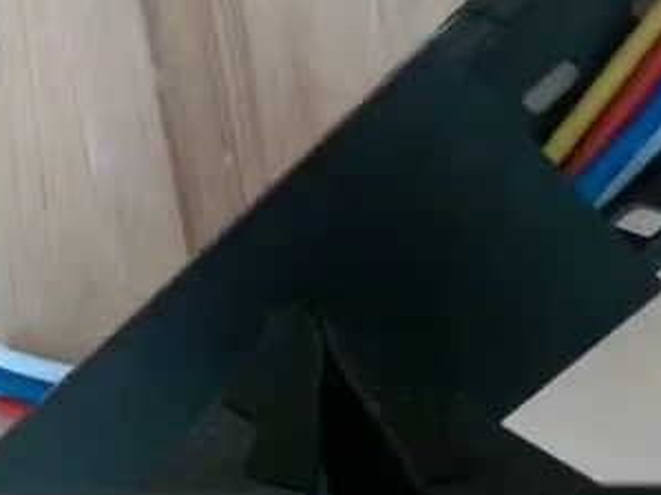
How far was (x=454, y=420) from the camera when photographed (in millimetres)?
72

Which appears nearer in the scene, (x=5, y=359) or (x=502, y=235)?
(x=502, y=235)

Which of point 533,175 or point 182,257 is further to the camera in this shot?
point 182,257

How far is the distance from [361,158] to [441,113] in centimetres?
1.3

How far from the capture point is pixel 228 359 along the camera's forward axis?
0.108m

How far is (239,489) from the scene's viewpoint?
0.188 ft

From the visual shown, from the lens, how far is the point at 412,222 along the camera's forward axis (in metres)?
0.105

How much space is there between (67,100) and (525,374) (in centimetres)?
11.6

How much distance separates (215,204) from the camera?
0.164m

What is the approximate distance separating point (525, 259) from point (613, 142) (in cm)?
4.6

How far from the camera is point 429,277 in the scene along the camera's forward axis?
0.350 ft

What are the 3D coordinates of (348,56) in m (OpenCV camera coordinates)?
(0.004, -0.043, 0.161)

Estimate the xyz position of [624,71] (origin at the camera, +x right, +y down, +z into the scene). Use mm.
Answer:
(54, -33, 138)

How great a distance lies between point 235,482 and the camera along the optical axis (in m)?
0.059

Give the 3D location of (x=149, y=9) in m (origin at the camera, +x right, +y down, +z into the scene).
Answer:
(-0.042, -0.054, 0.159)

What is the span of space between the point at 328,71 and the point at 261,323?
0.075 metres

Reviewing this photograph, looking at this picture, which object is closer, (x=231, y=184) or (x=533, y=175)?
(x=533, y=175)

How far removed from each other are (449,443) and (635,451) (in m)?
0.126

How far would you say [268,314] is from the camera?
10.7cm

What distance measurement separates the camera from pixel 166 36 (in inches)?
6.27
